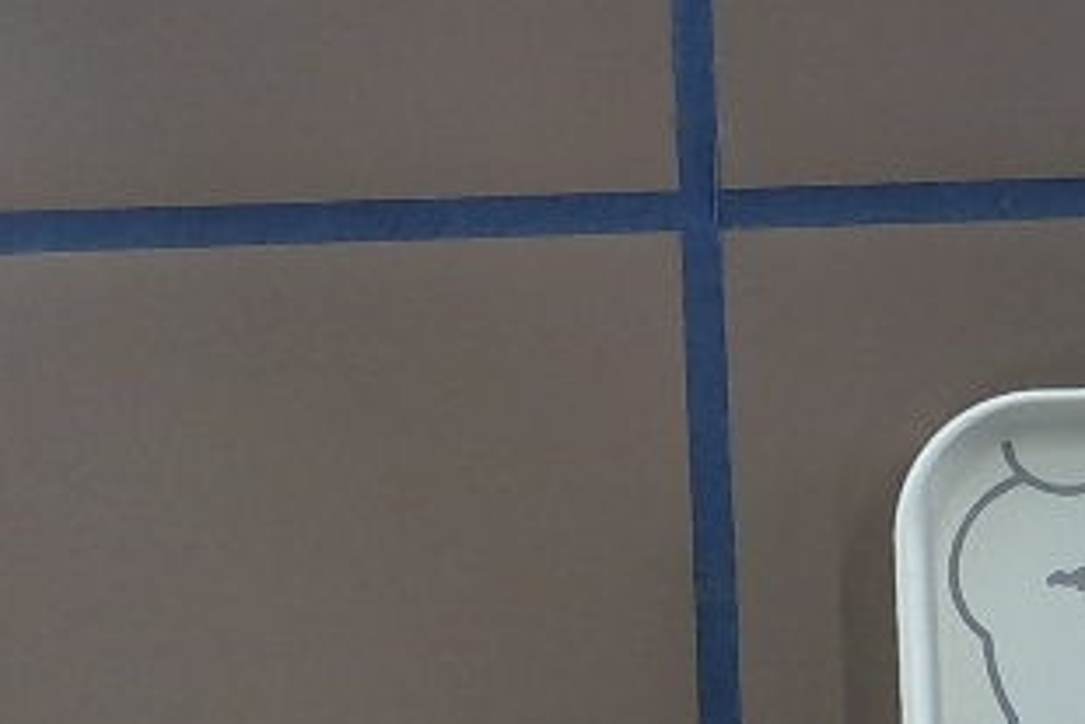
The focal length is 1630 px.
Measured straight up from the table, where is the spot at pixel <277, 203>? It's 0.0 cm up.
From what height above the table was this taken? It's 38.9 cm up.
